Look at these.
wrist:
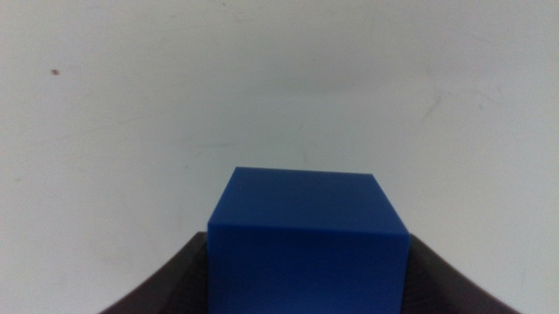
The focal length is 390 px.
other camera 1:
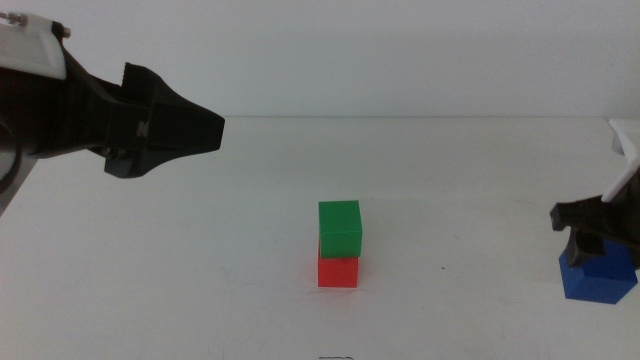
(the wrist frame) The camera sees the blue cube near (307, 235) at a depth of 4 inches.
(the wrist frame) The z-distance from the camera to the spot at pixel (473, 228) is 10 inches.
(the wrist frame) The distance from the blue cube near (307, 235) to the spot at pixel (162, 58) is 6 inches.
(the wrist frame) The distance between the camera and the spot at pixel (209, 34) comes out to 9 inches.
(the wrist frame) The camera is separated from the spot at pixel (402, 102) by 9 inches.
